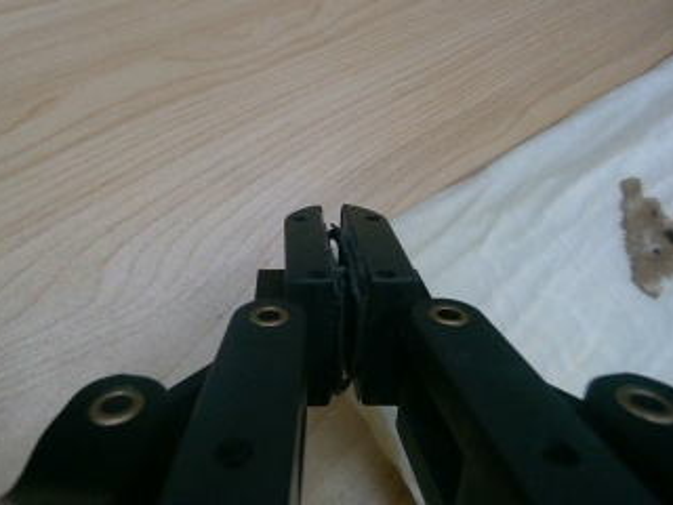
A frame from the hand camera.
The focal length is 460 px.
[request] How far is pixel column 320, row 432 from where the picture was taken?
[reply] 120 millimeters
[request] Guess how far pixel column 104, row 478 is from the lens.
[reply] 47 millimeters
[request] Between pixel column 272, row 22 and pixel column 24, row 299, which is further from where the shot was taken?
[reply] pixel column 272, row 22
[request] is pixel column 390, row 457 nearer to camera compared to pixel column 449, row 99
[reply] yes
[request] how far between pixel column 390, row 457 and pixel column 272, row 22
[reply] 177 millimeters
